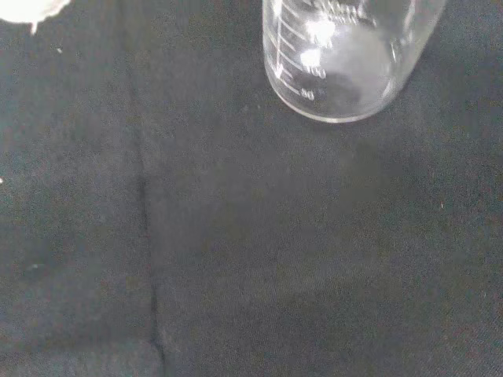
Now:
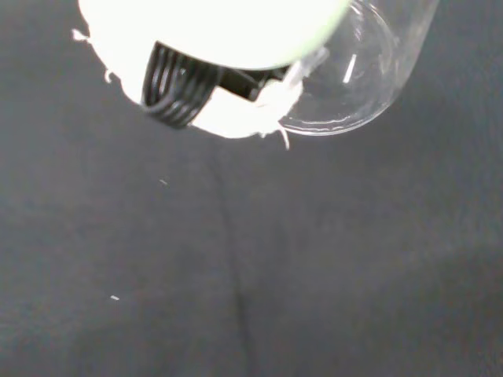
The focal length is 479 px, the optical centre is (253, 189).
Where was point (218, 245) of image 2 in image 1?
[123, 125]
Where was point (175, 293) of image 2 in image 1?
[73, 177]
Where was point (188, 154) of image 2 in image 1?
[89, 16]
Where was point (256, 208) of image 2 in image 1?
[168, 84]
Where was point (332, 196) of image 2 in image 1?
[254, 72]
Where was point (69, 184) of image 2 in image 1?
out of view
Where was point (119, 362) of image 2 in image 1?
[9, 249]
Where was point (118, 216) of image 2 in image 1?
[6, 88]
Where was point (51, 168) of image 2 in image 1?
out of view
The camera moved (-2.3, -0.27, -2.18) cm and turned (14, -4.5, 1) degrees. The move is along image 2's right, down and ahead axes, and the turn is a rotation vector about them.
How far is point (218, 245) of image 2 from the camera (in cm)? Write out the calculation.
Same point in image 1: (123, 125)
Lens distortion: small
Without the rotation = (123, 125) rotated by (-14, 4.5, -1) degrees = (163, 245)
Disparity in x = 163 − 218 = -55 px
Pixels from centre = 163 − 253 = -90 px
Depth = (focal length × move right − pixels from centre × move ahead) / disparity = (479 × (-2.3) − (-90) × (-2.18)) / (-55) = (-1101.7 − 196.2) / (-55) = -1297.9 / (-55) = 23.6 cm
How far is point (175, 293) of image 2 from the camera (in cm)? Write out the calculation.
Same point in image 1: (73, 177)
Lens distortion: small
Without the rotation = (73, 177) rotated by (-14, 4.5, -1) degrees = (112, 297)
Disparity in x = 112 − 175 = -63 px
Pixels from centre = 112 − 253 = -141 px
Depth = (focal length × move right − pixels from centre × move ahead) / disparity = (479 × (-2.3) − (-141) × (-2.18)) / (-63) = (-1101.7 − 307.38) / (-63) = -1409.08 / (-63) = 22.4 cm
